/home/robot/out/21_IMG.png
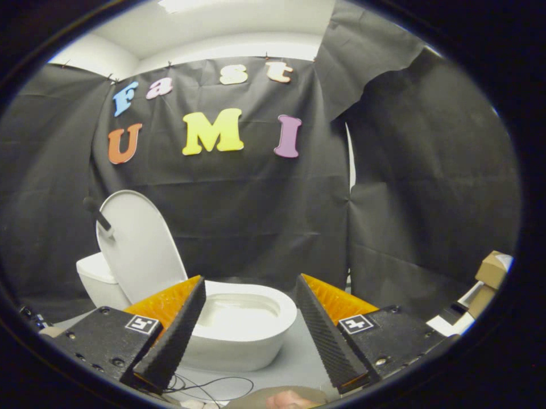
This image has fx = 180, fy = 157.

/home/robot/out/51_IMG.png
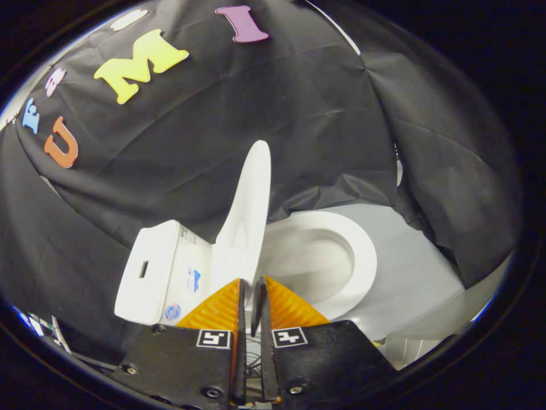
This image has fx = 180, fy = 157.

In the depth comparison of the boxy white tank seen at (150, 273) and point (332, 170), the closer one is the boxy white tank seen at (150, 273).
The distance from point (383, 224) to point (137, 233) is 1612 millimeters.
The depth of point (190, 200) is 1014 millimeters.
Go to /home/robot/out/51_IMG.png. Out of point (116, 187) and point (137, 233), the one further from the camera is point (137, 233).
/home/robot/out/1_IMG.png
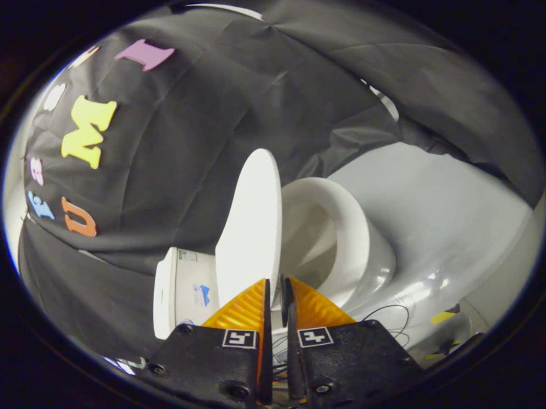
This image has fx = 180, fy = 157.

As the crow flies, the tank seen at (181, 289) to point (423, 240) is 747 millimeters.
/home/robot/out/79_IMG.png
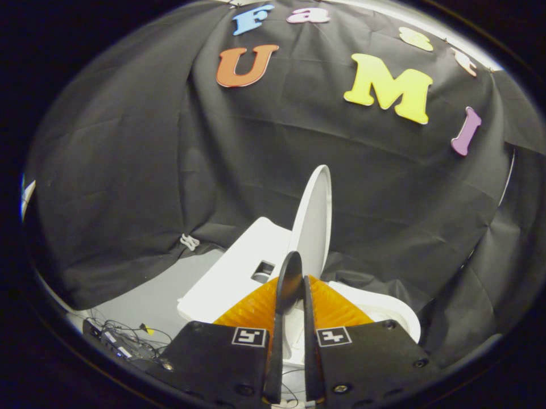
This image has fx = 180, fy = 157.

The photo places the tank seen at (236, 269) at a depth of 348 millimeters.
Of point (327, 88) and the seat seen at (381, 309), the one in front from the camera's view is the seat seen at (381, 309).
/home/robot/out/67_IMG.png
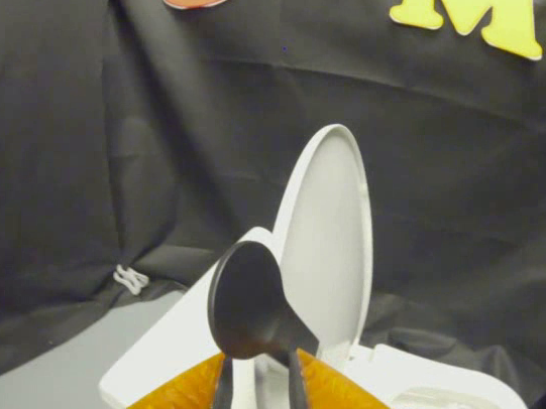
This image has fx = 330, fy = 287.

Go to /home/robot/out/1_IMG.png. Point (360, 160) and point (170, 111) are 937 millimeters apart.
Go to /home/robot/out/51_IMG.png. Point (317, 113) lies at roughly 756 millimeters from the camera.
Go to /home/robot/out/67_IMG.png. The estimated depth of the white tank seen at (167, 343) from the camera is 286 millimeters.
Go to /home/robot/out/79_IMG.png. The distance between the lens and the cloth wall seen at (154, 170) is 882 millimeters.
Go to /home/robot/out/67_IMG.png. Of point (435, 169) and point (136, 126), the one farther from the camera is point (136, 126).
